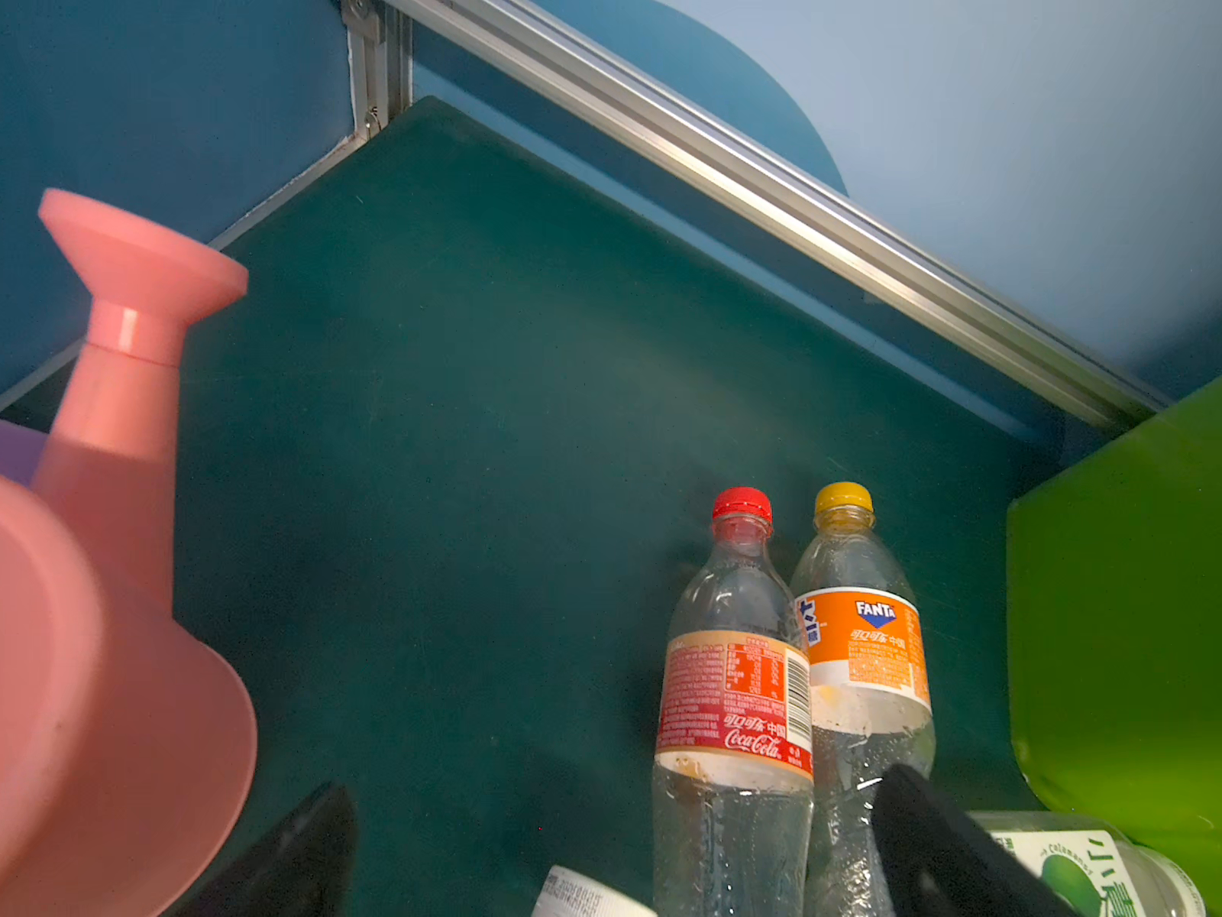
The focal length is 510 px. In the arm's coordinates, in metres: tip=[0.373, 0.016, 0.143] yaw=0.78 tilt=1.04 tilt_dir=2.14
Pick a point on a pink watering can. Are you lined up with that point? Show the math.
Pink watering can: at (68, 724)
Spot straight below the gripper: (490, 817)
Error right in the image ≈ -0.089 m
Error up in the image ≈ 0.011 m
Image right, in the arm's axes = (cos(yaw), sin(yaw)) = (cos(0.78), sin(0.78)) = (0.711, 0.703)
Image up, in the arm's axes = (-sin(yaw), cos(yaw)) = (-0.703, 0.711)
Move = error right * image right + error up * image up = -0.089 * (0.711, 0.703) + 0.011 * (-0.703, 0.711) = (-0.071, -0.055) m
New position = tip + move = (0.373, 0.016) + (-0.071, -0.055) = (0.302, -0.039) m
Distance to move = sqrt((-0.071)^2 + (-0.055)^2) = 0.090 m
Lined up (within 0.02 m)? 0.090 >= 0.02, so no
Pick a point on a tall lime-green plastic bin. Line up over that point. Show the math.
Tall lime-green plastic bin: at (1178, 552)
Spot straight below the gripper: (490, 817)
Error right in the image ≈ 0.333 m
Error up in the image ≈ 0.111 m
Image right, in the arm's axes = (cos(yaw), sin(yaw)) = (cos(0.78), sin(0.78)) = (0.711, 0.703)
Image up, in the arm's axes = (-sin(yaw), cos(yaw)) = (-0.703, 0.711)
Move = error right * image right + error up * image up = 0.333 * (0.711, 0.703) + 0.111 * (-0.703, 0.711) = (0.159, 0.313) m
New position = tip + move = (0.373, 0.016) + (0.159, 0.313) = (0.532, 0.329) m
Distance to move = sqrt(0.159^2 + 0.313^2) = 0.351 m
Lined up to begin with (within 0.02 m)? 0.351 >= 0.02, so no
